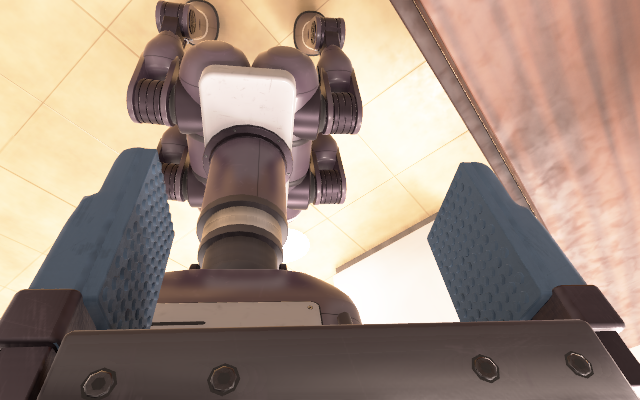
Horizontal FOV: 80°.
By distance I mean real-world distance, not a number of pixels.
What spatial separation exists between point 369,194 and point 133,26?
1.12 m

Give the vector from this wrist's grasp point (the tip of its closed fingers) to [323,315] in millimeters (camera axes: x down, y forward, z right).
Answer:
(126, 283, 7)

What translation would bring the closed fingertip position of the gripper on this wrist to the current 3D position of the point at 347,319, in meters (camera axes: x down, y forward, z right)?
(0.127, 0.271, 0.032)

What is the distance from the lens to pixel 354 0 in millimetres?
1196

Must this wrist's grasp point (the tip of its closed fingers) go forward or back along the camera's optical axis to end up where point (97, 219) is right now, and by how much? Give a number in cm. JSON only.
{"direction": "back", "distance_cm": 4.4}

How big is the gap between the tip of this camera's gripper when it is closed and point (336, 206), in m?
1.66

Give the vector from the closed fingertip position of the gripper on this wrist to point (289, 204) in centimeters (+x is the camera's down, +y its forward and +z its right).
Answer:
(1.2, 85.5, -7.6)

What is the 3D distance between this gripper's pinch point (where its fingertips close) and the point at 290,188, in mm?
832

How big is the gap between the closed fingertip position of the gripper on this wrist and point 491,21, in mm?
364

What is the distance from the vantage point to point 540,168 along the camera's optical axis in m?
0.53

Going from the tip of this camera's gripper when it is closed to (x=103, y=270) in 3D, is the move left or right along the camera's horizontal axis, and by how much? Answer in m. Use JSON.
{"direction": "left", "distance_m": 0.042}

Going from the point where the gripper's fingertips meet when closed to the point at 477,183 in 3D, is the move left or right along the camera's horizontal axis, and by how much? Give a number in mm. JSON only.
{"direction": "right", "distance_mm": 51}

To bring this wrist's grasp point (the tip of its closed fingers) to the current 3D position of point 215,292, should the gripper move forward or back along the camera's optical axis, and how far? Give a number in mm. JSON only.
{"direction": "forward", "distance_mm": 299}

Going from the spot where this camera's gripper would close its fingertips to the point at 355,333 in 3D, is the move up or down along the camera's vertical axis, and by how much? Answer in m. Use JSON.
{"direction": "down", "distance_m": 0.023}

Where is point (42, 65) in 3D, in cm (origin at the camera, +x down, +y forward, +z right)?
(-43.9, 124.1, -90.7)

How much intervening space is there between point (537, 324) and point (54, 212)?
198.5cm

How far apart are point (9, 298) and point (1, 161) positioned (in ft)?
3.16

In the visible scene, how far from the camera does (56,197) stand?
160.2 centimetres

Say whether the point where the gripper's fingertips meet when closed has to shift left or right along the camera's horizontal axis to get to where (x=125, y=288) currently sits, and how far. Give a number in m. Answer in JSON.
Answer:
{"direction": "left", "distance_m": 0.042}

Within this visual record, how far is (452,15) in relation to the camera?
38.2 centimetres
